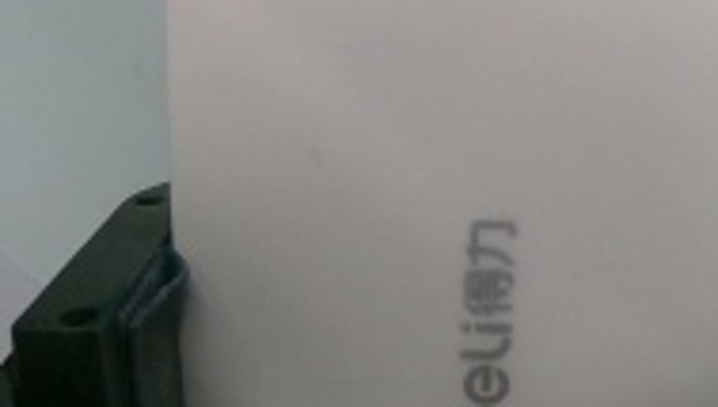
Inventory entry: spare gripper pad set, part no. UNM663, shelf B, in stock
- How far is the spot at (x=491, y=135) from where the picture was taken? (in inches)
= 3.1
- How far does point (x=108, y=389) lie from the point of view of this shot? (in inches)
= 2.8
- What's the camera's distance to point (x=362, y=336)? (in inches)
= 3.4
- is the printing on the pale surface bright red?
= No, it's grey.
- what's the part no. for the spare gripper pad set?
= UNM663
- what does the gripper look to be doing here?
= It seems to be handling or closing in on a pale, flat-faced object.
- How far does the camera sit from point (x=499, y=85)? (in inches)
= 3.1
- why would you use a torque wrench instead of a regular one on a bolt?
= It lets you tighten the bolt to a set torque so it's neither too loose nor overtightened.
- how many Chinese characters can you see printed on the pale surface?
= There are two Chinese characters.
